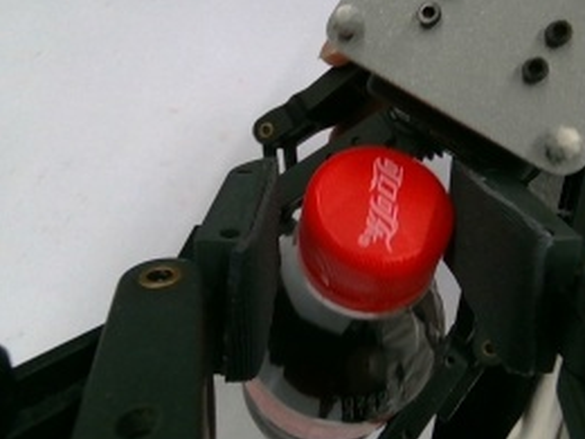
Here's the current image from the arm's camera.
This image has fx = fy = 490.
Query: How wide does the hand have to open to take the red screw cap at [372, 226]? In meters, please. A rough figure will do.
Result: Around 0.03 m, I'd say.
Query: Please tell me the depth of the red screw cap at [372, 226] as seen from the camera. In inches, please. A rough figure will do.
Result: 4 in or so.
